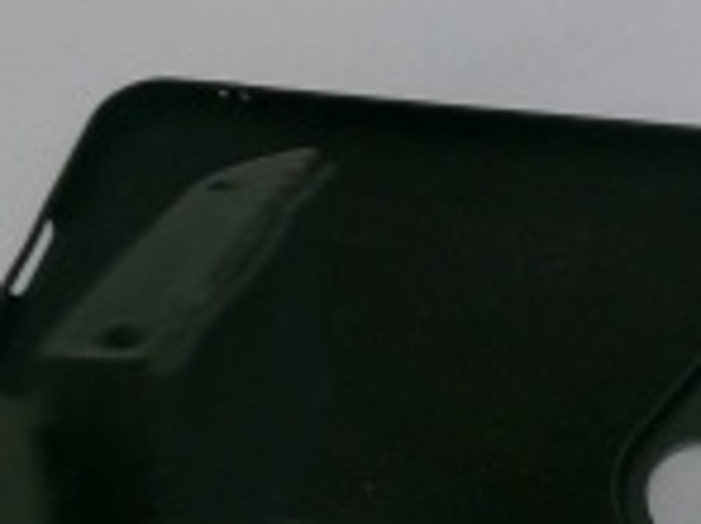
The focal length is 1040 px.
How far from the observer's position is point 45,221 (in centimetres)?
19.4

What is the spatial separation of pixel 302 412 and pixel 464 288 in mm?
78

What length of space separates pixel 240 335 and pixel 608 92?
0.126 metres

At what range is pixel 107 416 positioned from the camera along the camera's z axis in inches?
2.82

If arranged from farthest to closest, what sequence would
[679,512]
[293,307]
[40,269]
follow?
[40,269] → [679,512] → [293,307]

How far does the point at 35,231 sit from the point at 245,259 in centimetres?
11.7

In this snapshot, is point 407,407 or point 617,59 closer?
point 407,407

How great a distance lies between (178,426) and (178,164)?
12.9 cm

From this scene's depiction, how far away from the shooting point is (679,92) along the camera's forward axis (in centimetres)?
18.6

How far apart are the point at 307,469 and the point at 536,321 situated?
0.042 metres

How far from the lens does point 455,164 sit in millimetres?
185

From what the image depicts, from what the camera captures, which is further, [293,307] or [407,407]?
[407,407]

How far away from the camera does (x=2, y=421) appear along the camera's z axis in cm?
7.3

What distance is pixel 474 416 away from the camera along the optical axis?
16.1cm

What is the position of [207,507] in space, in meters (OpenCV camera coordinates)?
(-0.010, 0.017, 0.078)

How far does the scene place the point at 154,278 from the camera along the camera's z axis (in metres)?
0.082

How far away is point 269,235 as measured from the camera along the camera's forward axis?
8.9cm

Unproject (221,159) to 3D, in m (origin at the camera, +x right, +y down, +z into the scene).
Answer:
(-0.023, -0.019, 0.196)

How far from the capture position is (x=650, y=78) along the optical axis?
0.621 ft

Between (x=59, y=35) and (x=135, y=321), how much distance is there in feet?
0.532

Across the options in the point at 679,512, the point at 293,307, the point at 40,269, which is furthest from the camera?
the point at 40,269

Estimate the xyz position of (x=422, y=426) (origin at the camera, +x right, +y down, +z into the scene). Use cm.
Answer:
(1.2, 2.5, 16.2)

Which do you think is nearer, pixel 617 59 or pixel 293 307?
pixel 293 307
